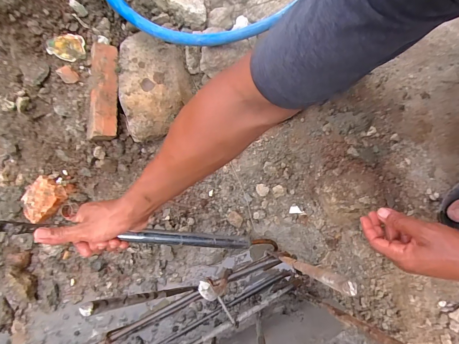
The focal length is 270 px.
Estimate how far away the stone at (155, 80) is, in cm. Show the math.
Edge pixels: (142, 32), (142, 142)
Actual span ~ 23.3 cm
Span in pixels = 142 - 32 = 110 px
Depth = focal length * actual span / span in pixels = 270 * 23.3 / 110 = 57.2 cm
